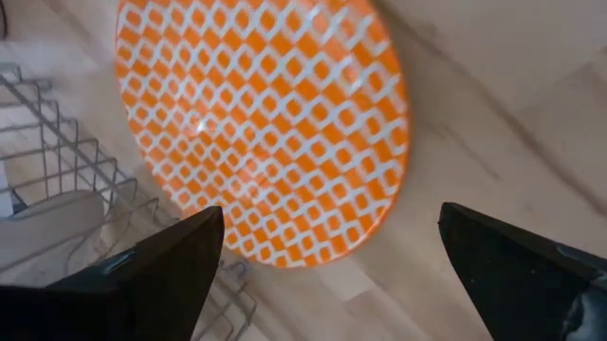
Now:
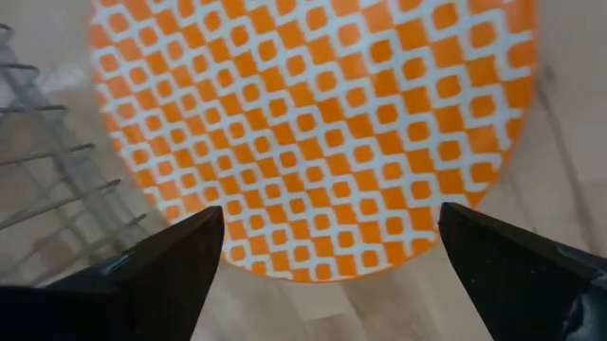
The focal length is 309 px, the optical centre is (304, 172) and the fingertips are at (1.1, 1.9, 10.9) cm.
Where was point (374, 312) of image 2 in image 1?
[392, 283]
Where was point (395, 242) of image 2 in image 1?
[365, 215]
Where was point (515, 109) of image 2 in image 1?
[394, 76]
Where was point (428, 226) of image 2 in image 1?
[382, 195]
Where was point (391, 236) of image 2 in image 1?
[362, 211]
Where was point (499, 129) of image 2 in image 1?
[391, 95]
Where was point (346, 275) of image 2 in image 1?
[340, 252]
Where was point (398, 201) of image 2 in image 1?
[357, 179]
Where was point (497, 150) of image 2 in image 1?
[399, 113]
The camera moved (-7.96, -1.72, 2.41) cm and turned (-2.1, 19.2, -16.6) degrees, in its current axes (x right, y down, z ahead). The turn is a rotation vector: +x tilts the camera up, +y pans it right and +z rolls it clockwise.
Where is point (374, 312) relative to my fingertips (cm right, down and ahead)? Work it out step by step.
Match in image 1: (392, 283)
Lens distortion: small
With the camera's turn undone = (392, 283) rotated by (2.1, -19.2, 16.6) degrees = (255, 273)
Disparity in x = 255 - 374 = -119 px
Pixels from centre = 255 - 304 = -49 px
Depth = (focal length * move right - pixels from centre * move ahead) / disparity = (309 * (-7.96) - (-49) * 2.41) / (-119) = (-2459.64 - (-118.09)) / (-119) = -2341.55 / (-119) = 19.7 cm
Right of the camera = (x - centre x) * depth / focal length = (374 - 304) * 19.7 / 309 = 4.5 cm
Down from the camera = (y - centre y) * depth / focal length = (312 - 172) * 19.7 / 309 = 8.9 cm
Offset = (right, down, depth) - fingertips = (4.5, 8.9, 19.7) - (1.1, 1.9, 10.9) = (3.4, 7.0, 8.8) cm
Between the fingers? no
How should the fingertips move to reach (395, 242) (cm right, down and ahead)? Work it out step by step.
Match in image 1: (365, 215)
Lens distortion: small
With the camera's turn undone = (365, 215) rotated by (2.1, -19.2, 16.6) degrees = (249, 204)
Disparity in x = 249 - 395 = -146 px
Pixels from centre = 249 - 304 = -55 px
Depth = (focal length * move right - pixels from centre * move ahead) / disparity = (309 * (-7.96) - (-55) * 2.41) / (-146) = (-2459.64 - (-132.55)) / (-146) = -2327.09 / (-146) = 15.9 cm
Right of the camera = (x - centre x) * depth / focal length = (395 - 304) * 15.9 / 309 = 4.7 cm
Down from the camera = (y - centre y) * depth / focal length = (242 - 172) * 15.9 / 309 = 3.6 cm
Offset = (right, down, depth) - fingertips = (4.7, 3.6, 15.9) - (1.1, 1.9, 10.9) = (3.6, 1.7, 5.0) cm
Between the fingers? no
